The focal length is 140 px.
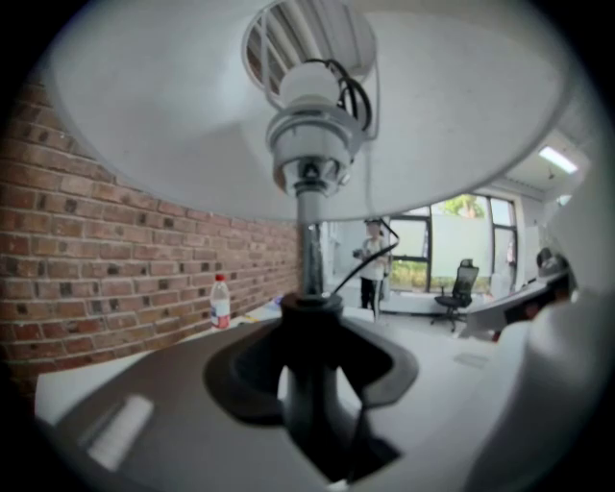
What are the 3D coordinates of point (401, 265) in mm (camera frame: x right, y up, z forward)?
(1817, -401, 2522)

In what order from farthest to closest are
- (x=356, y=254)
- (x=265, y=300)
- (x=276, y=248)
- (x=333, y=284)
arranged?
1. (x=356, y=254)
2. (x=333, y=284)
3. (x=276, y=248)
4. (x=265, y=300)

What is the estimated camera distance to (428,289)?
2.257 meters

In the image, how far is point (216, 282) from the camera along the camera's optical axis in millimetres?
447

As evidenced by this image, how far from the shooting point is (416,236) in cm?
246.8

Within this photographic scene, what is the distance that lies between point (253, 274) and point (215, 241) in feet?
1.124

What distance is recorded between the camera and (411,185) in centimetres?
10.2

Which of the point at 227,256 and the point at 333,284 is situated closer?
the point at 227,256

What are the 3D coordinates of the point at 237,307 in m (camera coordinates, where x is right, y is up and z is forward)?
(-0.409, -0.369, 0.762)

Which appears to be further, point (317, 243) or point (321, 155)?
point (317, 243)

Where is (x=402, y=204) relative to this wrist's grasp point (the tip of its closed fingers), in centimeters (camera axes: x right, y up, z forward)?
(7.7, 9.0, 0.4)

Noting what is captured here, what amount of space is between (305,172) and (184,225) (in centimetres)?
64.6

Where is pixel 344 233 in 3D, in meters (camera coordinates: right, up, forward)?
(0.684, 0.227, 2.642)

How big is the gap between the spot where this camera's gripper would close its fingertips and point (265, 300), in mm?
1018

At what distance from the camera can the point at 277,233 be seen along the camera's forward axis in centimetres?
112.2

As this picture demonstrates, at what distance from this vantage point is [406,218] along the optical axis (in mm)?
2557

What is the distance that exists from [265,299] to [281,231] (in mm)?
551

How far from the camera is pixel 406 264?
2483mm

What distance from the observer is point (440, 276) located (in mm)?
2193

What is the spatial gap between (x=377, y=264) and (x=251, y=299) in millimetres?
1486

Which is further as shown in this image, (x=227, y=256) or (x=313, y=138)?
(x=227, y=256)

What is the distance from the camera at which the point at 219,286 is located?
17.57 inches

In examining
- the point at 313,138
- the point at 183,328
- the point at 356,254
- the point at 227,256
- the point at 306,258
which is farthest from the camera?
the point at 356,254

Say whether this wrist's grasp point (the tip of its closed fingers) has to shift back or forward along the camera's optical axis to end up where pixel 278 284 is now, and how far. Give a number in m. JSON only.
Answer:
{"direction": "forward", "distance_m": 1.053}

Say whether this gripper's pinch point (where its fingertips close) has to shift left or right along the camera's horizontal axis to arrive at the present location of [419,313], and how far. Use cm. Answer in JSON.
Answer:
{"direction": "right", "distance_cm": 197.3}

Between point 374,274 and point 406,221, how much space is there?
1.665m

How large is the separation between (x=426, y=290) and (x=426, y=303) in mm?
364
